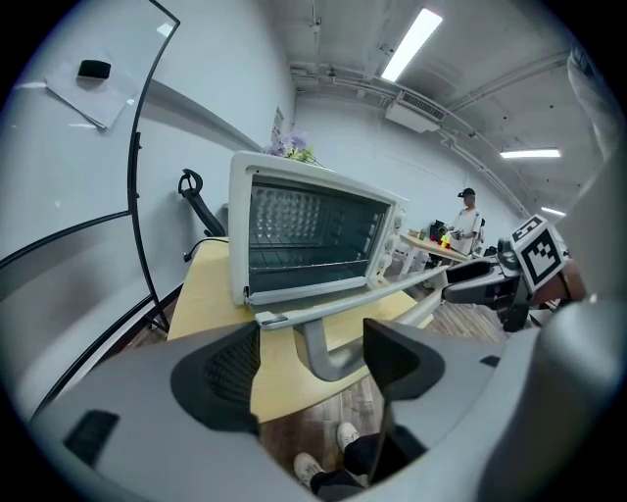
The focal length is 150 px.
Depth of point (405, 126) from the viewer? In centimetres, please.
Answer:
236
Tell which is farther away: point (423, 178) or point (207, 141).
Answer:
point (423, 178)
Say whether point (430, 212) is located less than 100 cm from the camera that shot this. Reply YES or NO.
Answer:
NO.
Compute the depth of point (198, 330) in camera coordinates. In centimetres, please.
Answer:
20
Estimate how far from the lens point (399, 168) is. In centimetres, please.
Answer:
271
